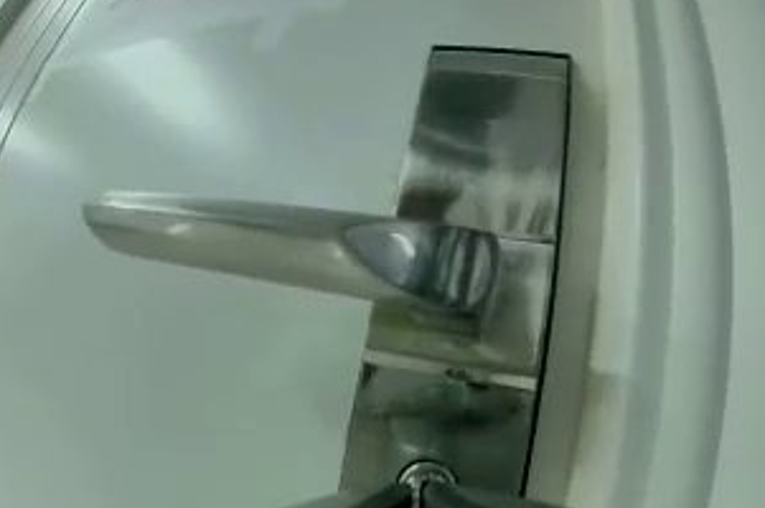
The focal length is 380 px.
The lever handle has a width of 0.019 m.
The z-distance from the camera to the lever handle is 0.088 m.
